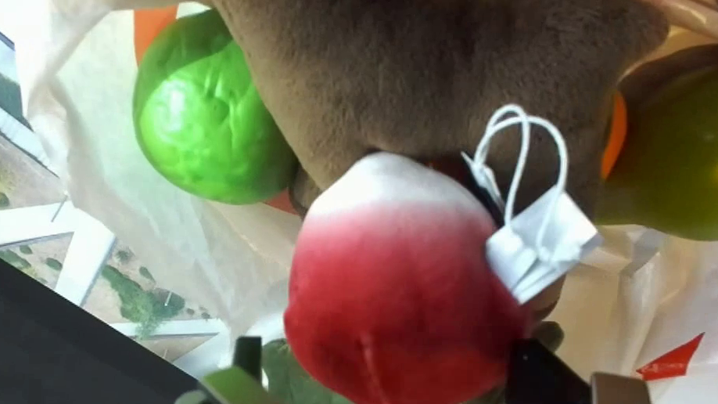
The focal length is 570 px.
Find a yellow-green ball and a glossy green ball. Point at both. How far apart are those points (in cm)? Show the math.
Yellow-green ball: pixel (702, 156), depth ~ 20.0 cm
Glossy green ball: pixel (213, 110), depth ~ 19.6 cm
Offset in the image plane ~ 17.0 cm
Depth offset = 20.0 - 19.6 = 0.4 cm
Distance = sqrt(offset in the image plane**2 + depth offset**2) = sqrt(17.0**2 + 0.4**2) = 17.0 cm
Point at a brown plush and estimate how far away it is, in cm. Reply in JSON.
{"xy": [443, 70], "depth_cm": 15.2}
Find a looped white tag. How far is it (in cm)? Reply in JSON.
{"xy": [542, 246], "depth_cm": 13.5}
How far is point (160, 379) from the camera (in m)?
0.976
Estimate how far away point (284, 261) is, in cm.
28.3
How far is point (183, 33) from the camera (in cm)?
19.9
